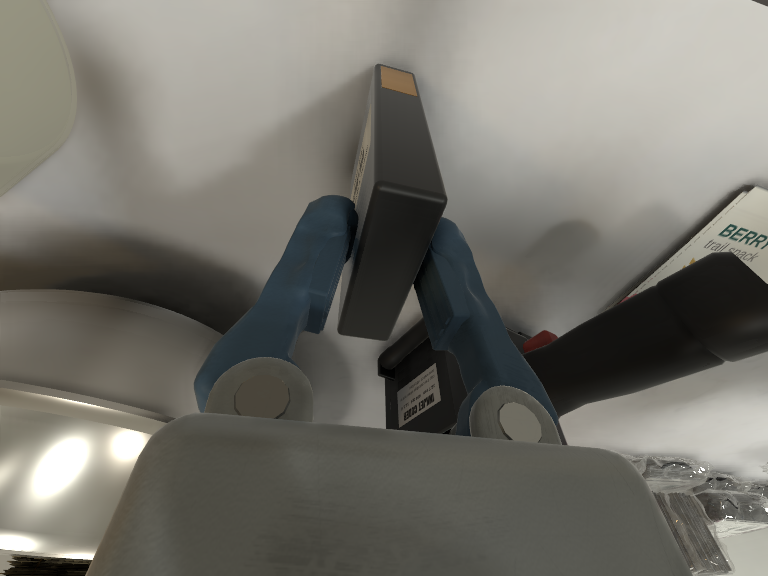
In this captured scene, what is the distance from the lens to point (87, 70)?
0.529ft

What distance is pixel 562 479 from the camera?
0.166 feet

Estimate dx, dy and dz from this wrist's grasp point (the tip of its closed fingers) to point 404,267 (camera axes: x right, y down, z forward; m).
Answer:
(0.006, 0.012, -0.019)

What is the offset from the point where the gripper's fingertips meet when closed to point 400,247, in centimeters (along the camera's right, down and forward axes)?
(0.5, 0.7, -2.4)

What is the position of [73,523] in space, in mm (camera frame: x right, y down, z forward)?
(-297, 225, 346)

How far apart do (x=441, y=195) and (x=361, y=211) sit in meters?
0.027

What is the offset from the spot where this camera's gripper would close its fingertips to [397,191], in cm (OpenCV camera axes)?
(0.4, -0.5, -3.6)

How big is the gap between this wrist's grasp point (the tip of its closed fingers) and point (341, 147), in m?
0.089

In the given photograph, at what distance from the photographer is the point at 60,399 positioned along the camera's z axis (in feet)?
0.441

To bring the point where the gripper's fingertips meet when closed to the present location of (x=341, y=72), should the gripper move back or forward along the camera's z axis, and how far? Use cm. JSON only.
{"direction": "forward", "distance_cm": 4.2}

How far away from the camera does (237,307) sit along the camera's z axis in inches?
10.74

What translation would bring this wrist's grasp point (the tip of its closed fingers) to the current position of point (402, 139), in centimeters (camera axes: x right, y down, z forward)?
(0.6, -2.6, -1.6)

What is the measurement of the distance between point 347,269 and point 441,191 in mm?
46

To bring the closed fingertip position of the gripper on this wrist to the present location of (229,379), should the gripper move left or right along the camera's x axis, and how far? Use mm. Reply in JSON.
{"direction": "left", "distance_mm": 27}

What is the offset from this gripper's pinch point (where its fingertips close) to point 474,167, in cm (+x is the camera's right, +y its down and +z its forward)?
(5.0, -4.8, 7.5)

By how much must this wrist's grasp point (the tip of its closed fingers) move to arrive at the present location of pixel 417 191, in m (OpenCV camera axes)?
(0.009, -0.006, -0.035)

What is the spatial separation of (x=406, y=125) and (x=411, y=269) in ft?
0.156

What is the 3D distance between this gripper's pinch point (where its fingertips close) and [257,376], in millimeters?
69

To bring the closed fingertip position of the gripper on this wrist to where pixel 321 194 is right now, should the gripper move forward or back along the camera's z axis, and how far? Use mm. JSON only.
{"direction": "forward", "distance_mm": 85}

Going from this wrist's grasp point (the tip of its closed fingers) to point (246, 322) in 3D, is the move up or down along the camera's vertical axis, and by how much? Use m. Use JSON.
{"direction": "down", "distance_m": 0.025}
